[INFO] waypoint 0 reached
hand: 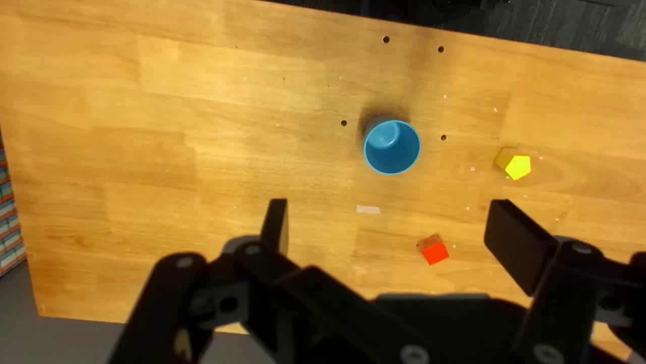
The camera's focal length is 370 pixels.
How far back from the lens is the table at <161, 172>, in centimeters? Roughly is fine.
61 cm.
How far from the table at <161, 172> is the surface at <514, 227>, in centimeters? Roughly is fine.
58 cm.
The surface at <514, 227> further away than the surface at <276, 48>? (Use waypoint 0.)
Nope.
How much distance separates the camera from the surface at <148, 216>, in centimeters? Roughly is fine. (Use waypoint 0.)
64 cm.
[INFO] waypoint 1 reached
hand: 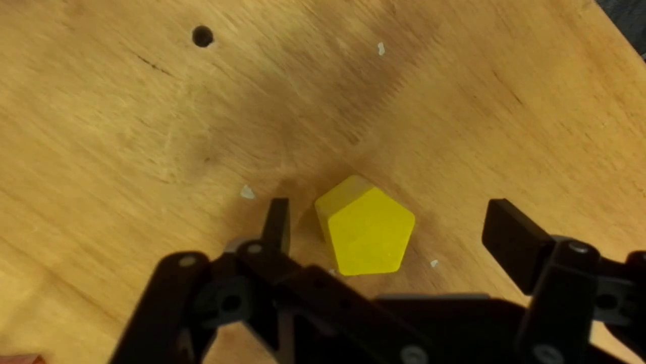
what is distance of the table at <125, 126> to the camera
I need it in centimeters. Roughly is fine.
17 cm.
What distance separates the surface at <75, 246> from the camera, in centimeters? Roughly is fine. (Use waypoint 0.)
66 cm.
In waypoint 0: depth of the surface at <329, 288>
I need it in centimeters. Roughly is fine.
9 cm.
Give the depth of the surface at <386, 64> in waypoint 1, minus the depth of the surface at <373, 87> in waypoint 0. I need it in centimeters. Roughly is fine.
-36 cm.
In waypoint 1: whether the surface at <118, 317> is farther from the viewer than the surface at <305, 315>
Yep.
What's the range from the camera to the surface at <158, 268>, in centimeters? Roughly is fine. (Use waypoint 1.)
10 cm.
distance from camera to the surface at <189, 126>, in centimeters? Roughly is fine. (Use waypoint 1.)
18 cm.
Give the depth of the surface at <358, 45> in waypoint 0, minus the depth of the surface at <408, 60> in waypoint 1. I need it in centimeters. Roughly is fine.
35 cm.
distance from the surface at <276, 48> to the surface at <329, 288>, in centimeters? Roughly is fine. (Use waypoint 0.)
50 cm.
